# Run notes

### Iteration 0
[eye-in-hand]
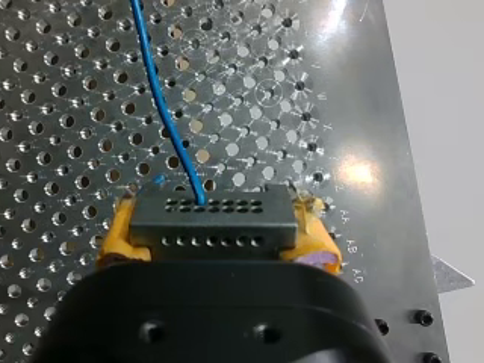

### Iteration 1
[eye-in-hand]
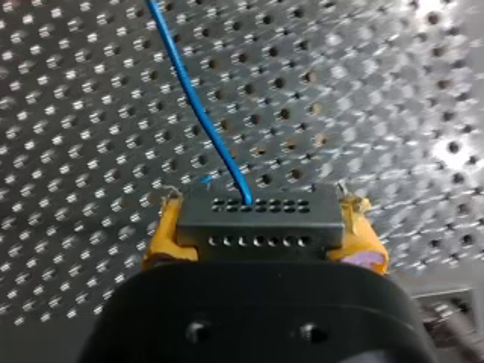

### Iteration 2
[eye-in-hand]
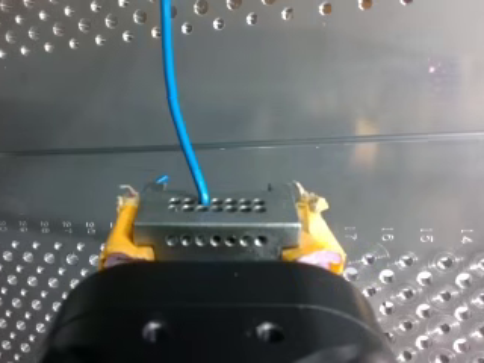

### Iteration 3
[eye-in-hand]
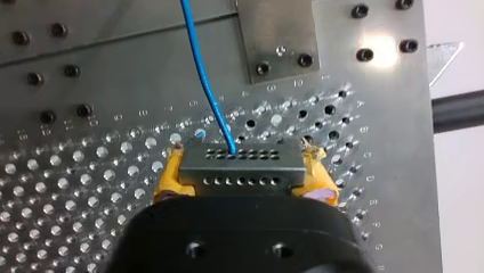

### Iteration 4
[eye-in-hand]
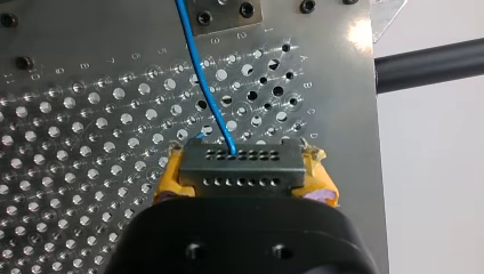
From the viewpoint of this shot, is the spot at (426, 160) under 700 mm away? yes
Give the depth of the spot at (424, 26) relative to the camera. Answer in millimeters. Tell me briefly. I'd estimate 290 mm.
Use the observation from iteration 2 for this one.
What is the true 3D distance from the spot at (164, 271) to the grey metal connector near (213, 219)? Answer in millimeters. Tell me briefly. roughly 32 mm
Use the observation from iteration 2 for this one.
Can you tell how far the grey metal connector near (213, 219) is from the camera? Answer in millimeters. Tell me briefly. The depth is 117 mm.
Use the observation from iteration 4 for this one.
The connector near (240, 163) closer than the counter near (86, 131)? yes
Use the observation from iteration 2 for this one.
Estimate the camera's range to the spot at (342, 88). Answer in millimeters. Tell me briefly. The depth is 277 mm.
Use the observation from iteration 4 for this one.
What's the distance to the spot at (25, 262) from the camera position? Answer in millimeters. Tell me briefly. The camera is 308 mm from the spot at (25, 262).
